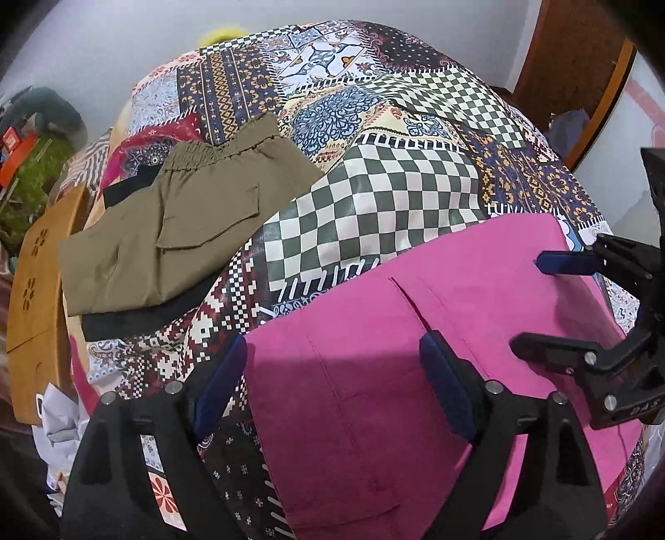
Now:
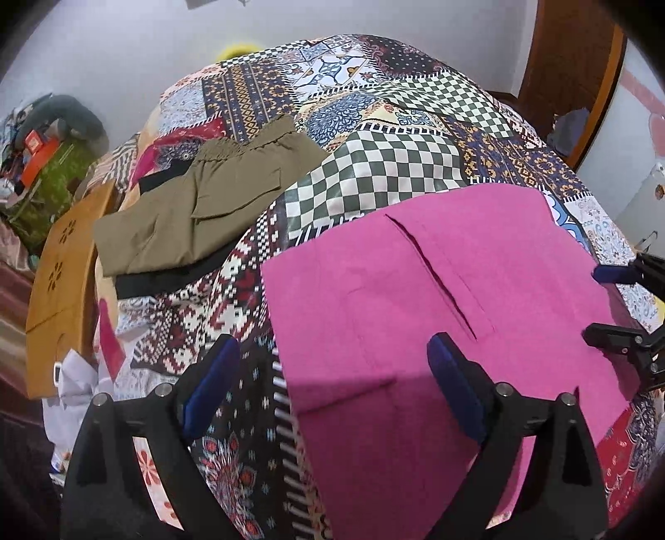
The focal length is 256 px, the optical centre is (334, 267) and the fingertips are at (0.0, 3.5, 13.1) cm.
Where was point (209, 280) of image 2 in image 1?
[179, 328]
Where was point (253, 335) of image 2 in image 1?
[235, 415]
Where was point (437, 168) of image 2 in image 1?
[454, 197]
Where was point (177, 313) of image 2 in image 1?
[150, 359]
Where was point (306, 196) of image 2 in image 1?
[290, 233]
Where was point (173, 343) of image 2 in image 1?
[149, 392]
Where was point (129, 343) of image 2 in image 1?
[104, 388]
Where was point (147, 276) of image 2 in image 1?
[113, 316]
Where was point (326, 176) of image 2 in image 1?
[317, 208]
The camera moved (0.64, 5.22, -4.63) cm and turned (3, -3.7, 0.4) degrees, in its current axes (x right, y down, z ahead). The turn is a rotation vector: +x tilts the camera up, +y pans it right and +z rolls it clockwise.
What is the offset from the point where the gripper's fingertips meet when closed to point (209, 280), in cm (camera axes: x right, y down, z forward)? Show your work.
In image 1: (179, 328)
Lens distortion: too large to triangulate
Estimated depth ≈ 24.8 cm
Right of the camera ≈ -13.2 cm
Down from the camera ≈ 1.3 cm
From the fingertips = (right, down, depth) − fingertips = (-13.2, 1.3, 24.8) − (0.0, 3.5, 13.1) = (-13.2, -2.2, 11.7) cm
Between the fingers? no
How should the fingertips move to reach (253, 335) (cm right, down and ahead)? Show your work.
In image 1: (235, 415)
Lens distortion: too large to triangulate
Estimated depth ≈ 17.9 cm
Right of the camera ≈ -6.0 cm
Down from the camera ≈ 5.0 cm
From the fingertips = (right, down, depth) − fingertips = (-6.0, 5.0, 17.9) − (0.0, 3.5, 13.1) = (-6.0, 1.5, 4.8) cm
Between the fingers? no
